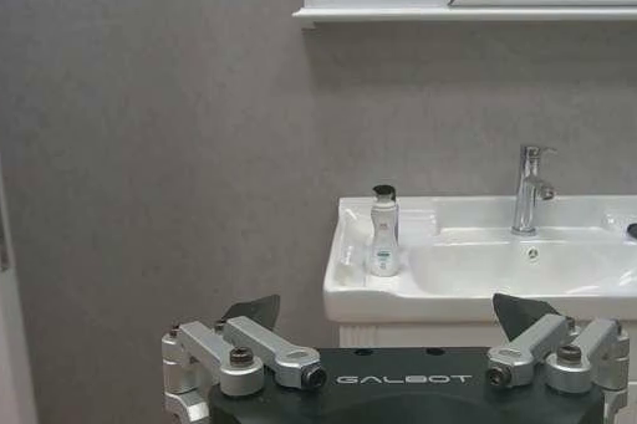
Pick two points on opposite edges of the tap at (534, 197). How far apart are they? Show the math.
Actual size ≈ 17.5 cm
Edges: (531, 234), (540, 146)
Size in the image = sqrt((540 - 531)^2 + (234 - 146)^2) = 88 px
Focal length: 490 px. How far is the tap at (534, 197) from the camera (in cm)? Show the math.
Depth = focal length * actual size / size in the image = 490 * 17.5 / 88 = 97.4 cm
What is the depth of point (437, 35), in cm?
96.0
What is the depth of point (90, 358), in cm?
109.0
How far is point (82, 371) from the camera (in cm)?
109.7
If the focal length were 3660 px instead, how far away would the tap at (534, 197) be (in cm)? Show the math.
Depth = focal length * actual size / size in the image = 3660 * 17.5 / 88 = 727.8 cm
